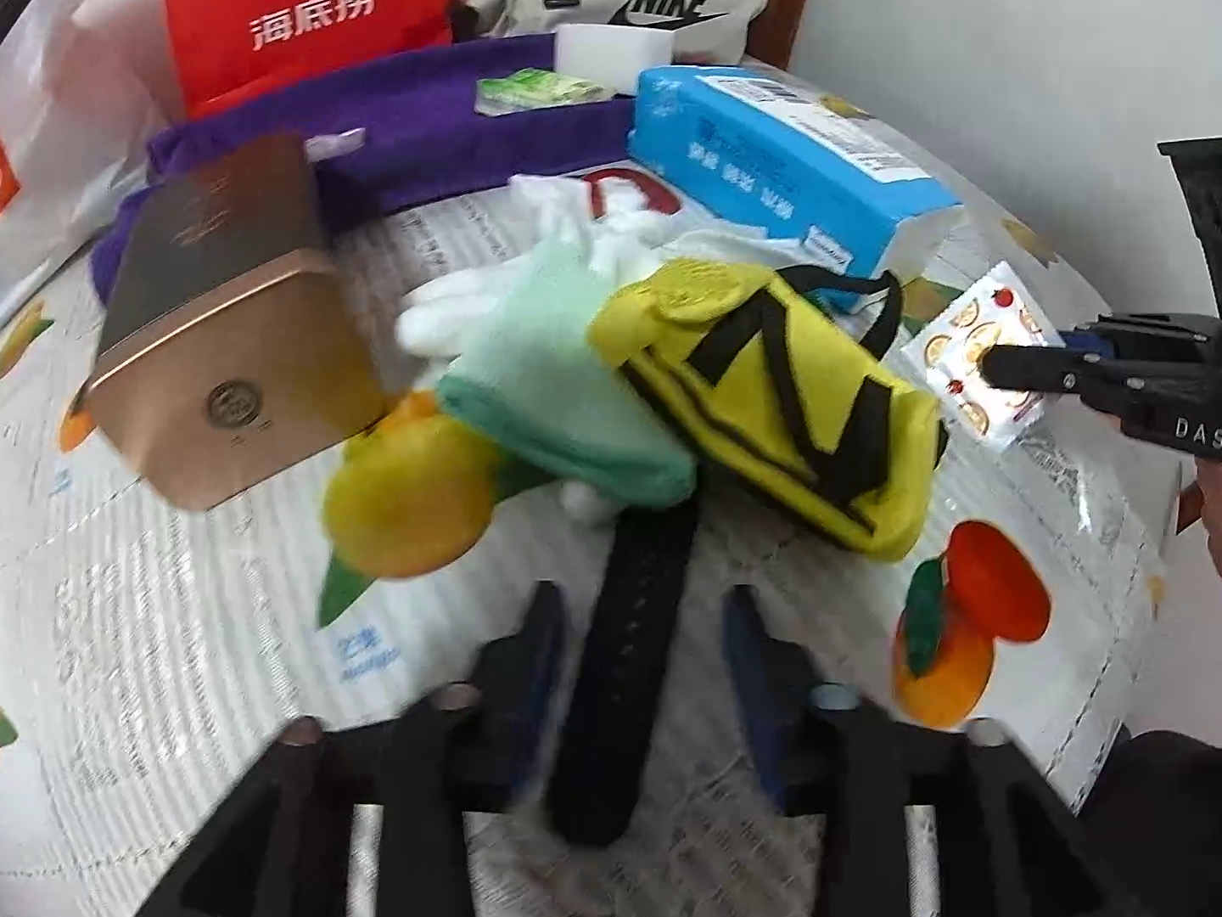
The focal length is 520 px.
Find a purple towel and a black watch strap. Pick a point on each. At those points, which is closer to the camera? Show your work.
Purple towel: at (428, 147), depth ≈ 18.9 cm
Black watch strap: at (611, 714), depth ≈ 11.2 cm
Comparison: 11.2 < 18.9
Closer to the camera: black watch strap
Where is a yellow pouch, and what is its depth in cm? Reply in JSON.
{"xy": [771, 392], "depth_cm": 14.1}
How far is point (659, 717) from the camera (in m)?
0.114
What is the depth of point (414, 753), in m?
0.061
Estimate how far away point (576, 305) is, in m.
0.137
